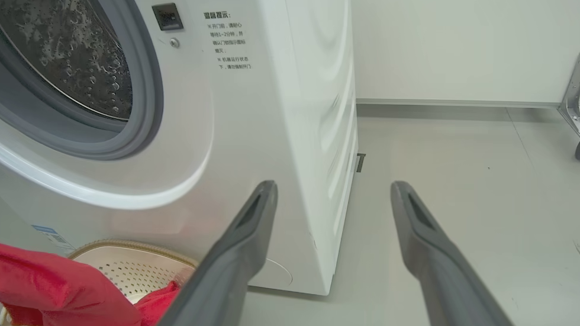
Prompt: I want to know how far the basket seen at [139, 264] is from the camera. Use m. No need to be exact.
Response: 0.52 metres

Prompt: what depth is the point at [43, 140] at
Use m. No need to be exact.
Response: 0.44 metres

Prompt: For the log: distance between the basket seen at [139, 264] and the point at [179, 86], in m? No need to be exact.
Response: 0.36 metres

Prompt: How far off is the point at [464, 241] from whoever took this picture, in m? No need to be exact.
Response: 0.55 metres

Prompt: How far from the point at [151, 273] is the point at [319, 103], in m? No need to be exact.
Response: 0.42 metres

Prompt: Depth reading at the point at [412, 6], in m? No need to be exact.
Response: 0.72 metres

